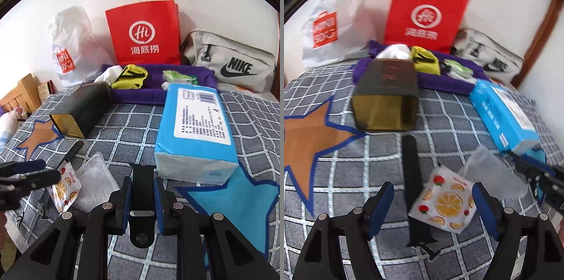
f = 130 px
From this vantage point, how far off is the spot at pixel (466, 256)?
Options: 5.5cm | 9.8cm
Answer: 9.8cm
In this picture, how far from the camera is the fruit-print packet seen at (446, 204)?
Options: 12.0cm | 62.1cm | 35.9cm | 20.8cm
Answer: 12.0cm
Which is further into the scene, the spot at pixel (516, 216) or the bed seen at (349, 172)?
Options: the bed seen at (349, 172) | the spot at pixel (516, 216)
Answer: the bed seen at (349, 172)
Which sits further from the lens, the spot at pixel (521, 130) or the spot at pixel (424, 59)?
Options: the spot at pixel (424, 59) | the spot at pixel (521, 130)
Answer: the spot at pixel (424, 59)
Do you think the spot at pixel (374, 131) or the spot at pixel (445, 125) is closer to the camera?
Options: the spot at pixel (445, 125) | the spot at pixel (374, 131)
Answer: the spot at pixel (374, 131)
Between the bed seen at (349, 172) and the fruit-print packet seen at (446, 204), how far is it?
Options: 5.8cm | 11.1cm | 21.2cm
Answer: 11.1cm
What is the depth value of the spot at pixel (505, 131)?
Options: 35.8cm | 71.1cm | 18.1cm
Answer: 18.1cm
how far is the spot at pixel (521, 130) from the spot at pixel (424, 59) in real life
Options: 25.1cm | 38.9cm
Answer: 25.1cm
